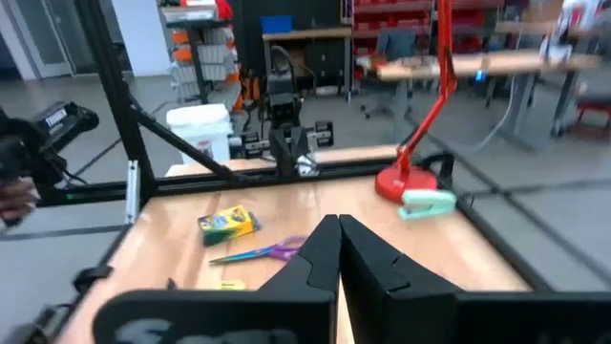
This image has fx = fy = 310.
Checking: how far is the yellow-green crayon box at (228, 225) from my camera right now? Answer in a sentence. The depth of the yellow-green crayon box at (228, 225) is 0.63 meters.
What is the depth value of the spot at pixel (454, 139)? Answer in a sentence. The picture puts the spot at pixel (454, 139) at a depth of 3.05 meters.
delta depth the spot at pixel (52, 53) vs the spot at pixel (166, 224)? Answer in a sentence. Relative to the camera, the spot at pixel (52, 53) is deeper than the spot at pixel (166, 224) by 4.28 meters.
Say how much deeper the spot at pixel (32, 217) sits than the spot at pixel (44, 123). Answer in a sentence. The spot at pixel (32, 217) sits deeper in the scene than the spot at pixel (44, 123), by 1.47 meters.
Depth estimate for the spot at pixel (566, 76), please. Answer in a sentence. In camera coordinates, the spot at pixel (566, 76) has a depth of 2.79 meters.
